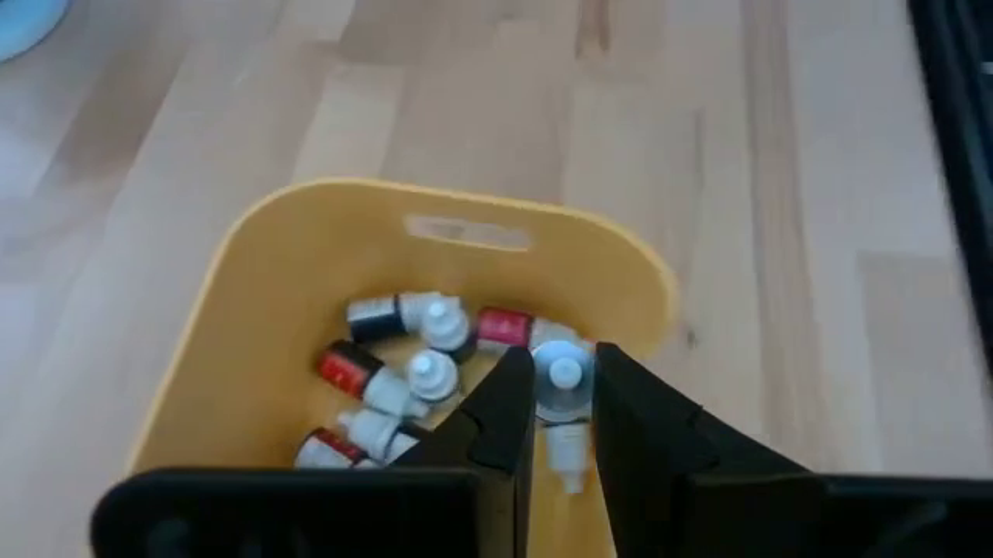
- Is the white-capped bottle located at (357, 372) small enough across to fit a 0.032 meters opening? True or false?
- True
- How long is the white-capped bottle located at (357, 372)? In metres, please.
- 0.050 meters
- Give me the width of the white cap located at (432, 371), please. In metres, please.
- 0.018 meters
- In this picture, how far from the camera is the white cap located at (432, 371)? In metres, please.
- 0.181 meters
